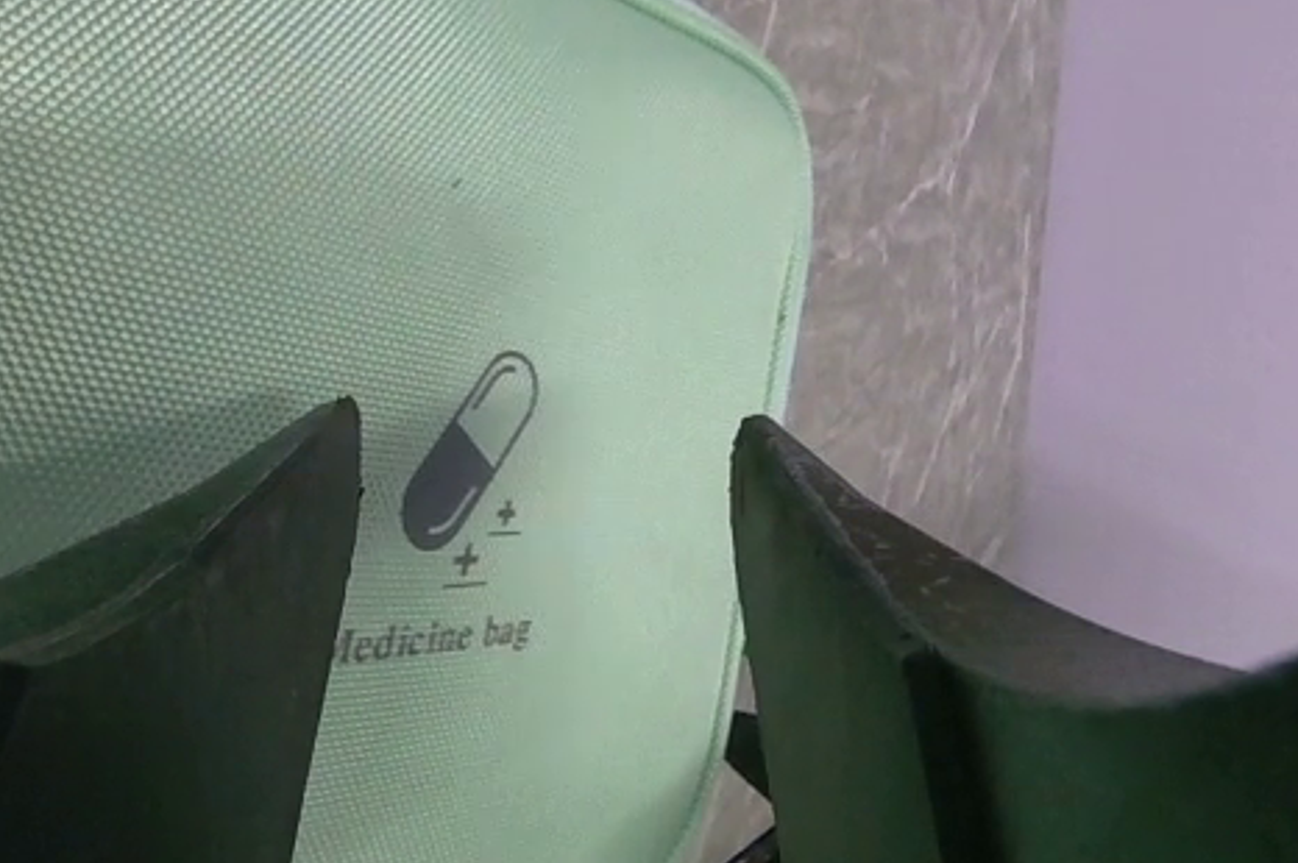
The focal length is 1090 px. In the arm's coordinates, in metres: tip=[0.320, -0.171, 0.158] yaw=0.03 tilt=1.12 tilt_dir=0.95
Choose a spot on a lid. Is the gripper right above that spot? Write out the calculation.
Lid: at (118, 101)
Going straight down, the gripper lands at: (343, 396)
Offset right in the image ≈ -0.036 m
Offset up in the image ≈ 0.044 m
Image right, in the arm's axes = (cos(yaw), sin(yaw)) = (cos(0.03), sin(0.03)) = (1.000, 0.030)
Image up, in the arm's axes = (-sin(yaw), cos(yaw)) = (-0.030, 1.000)
Move = offset right × image right + offset up × image up = -0.036 × (1.000, 0.030) + 0.044 × (-0.030, 1.000) = (-0.037, 0.043) m
Target = tip + move = (0.320, -0.171) + (-0.037, 0.043) = (0.283, -0.128) m
Distance to move = √((-0.037)² + 0.043²) = 0.057 m
Lined up (within 0.02 m)? 0.057 ≥ 0.02, so no
